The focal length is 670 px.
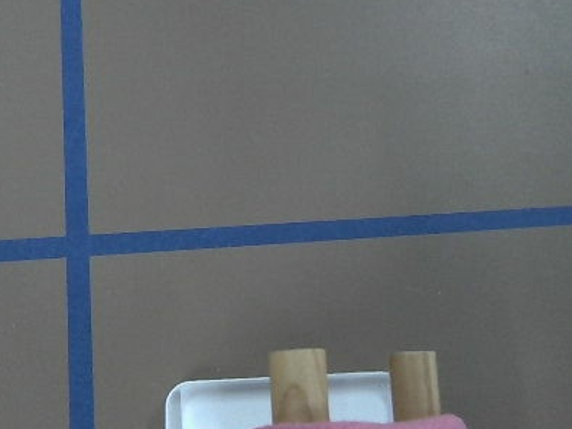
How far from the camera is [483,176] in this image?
346mm

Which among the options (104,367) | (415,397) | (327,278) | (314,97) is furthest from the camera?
(314,97)

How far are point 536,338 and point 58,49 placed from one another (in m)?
0.273

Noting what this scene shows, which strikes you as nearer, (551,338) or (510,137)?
(551,338)

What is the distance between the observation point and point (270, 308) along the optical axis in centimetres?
31.1

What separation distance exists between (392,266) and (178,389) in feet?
0.381

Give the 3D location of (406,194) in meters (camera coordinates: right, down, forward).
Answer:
(0.061, -0.010, 0.338)

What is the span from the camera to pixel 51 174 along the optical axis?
316mm

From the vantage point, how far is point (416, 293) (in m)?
0.323

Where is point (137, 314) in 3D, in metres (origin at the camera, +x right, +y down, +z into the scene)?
(-0.067, 0.045, 0.302)

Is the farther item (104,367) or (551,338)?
(551,338)

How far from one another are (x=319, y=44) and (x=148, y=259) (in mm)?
144

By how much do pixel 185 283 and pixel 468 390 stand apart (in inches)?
5.58

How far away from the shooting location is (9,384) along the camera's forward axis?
0.286 metres

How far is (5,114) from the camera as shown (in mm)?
321

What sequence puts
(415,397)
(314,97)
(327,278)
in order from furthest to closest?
1. (314,97)
2. (327,278)
3. (415,397)

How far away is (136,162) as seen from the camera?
0.323m

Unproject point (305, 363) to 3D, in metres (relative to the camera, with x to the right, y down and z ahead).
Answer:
(0.005, 0.037, 0.167)

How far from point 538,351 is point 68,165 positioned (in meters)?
0.242

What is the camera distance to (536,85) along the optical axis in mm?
367

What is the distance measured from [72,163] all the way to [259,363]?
0.128m

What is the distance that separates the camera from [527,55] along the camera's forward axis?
0.372m
